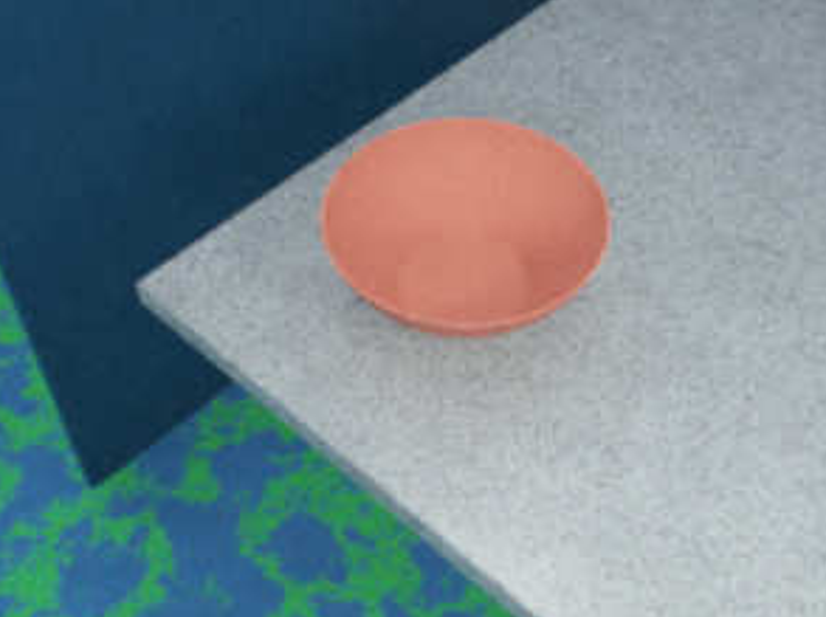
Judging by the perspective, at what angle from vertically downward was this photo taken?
40°
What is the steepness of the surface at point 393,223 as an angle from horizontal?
48°
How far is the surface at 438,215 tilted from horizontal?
46°
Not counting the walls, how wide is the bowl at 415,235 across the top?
24.9 cm
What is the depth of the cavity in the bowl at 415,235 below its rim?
8.8 cm
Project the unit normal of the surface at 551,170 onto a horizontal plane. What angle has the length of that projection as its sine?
62°
